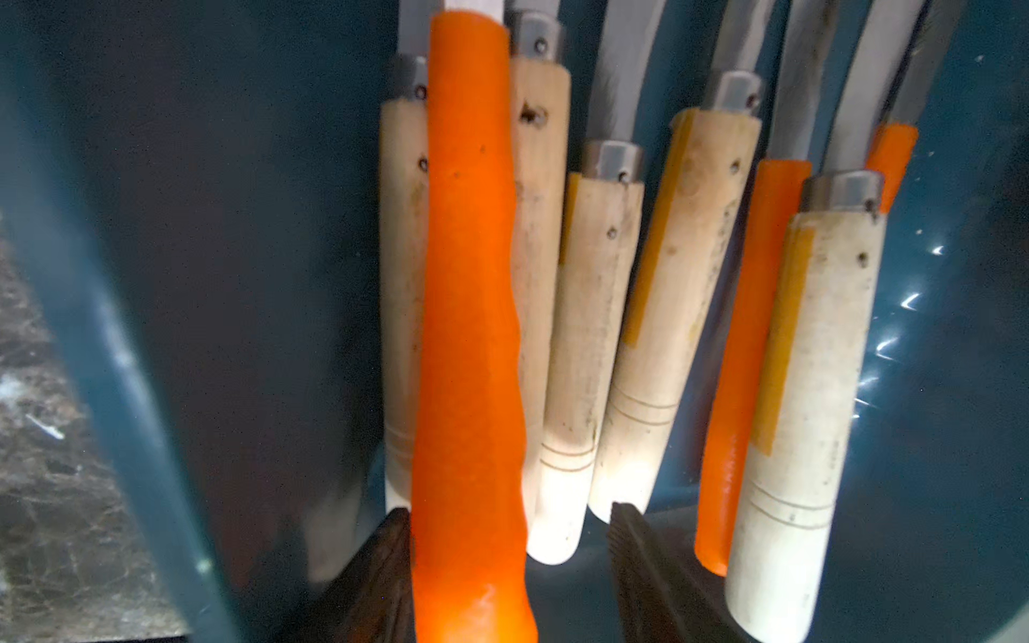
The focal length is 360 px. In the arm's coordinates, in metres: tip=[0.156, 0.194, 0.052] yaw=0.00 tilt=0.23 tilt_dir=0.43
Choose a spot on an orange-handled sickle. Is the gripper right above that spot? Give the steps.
Orange-handled sickle: at (474, 335)
Going straight down, the gripper lands at: (515, 525)
Offset right in the picture ~ -0.009 m
Offset up in the picture ~ 0.052 m
Picture right, in the arm's axes = (cos(yaw), sin(yaw)) = (cos(0.00), sin(0.00)) = (1.000, 0.000)
Picture up, in the arm's axes = (-sin(yaw), cos(yaw)) = (0.000, 1.000)
Move = offset right * picture right + offset up * picture up = -0.009 * (1.000, 0.000) + 0.052 * (0.000, 1.000) = (-0.009, 0.052) m
New position = tip + move = (0.156, 0.194) + (-0.009, 0.052) = (0.147, 0.246) m
Length of the move = sqrt((-0.009)**2 + 0.052**2) = 0.053 m
Lined up (within 0.02 m)? 0.053 >= 0.02, so no
